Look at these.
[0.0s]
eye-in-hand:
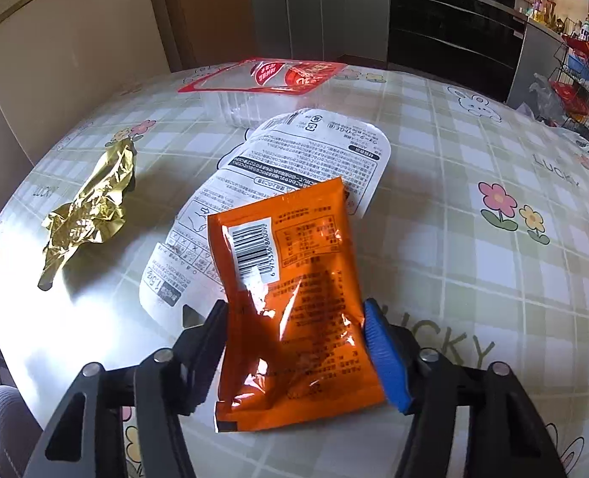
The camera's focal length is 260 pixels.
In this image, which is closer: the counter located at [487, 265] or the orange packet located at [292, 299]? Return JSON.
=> {"value": "orange packet"}
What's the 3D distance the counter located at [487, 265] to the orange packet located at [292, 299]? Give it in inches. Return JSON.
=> {"value_in": 5.1}
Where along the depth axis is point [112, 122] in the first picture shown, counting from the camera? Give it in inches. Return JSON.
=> {"value_in": 12.7}
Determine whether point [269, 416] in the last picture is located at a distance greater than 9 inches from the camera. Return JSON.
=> {"value": false}
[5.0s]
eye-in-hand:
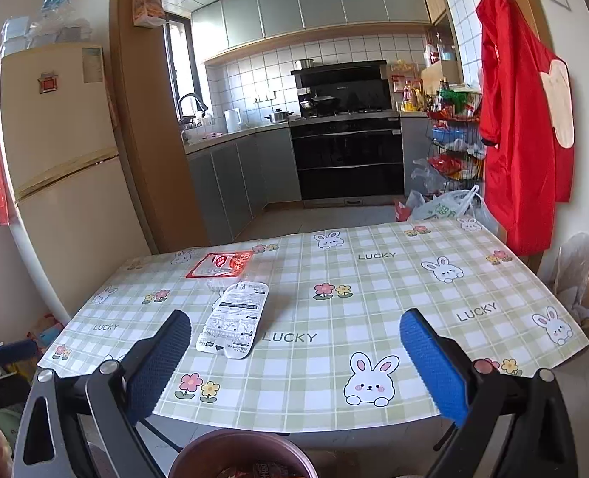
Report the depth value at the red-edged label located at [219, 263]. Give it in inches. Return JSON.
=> {"value_in": 24.2}
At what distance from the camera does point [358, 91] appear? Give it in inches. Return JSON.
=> {"value_in": 83.2}
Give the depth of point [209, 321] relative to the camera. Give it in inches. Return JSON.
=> {"value_in": 18.4}
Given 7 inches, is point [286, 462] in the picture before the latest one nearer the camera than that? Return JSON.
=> {"value": true}
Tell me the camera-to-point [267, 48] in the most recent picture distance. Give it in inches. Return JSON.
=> {"value_in": 82.8}
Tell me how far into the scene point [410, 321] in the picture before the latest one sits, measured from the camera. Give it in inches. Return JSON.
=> {"value_in": 4.8}
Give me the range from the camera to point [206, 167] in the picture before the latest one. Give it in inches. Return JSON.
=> {"value_in": 8.3}
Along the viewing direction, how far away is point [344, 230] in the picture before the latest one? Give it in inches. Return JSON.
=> {"value_in": 4.8}
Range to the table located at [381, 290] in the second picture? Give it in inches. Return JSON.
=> {"value_in": 19.3}
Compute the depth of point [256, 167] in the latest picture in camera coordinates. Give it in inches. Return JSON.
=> {"value_in": 84.8}
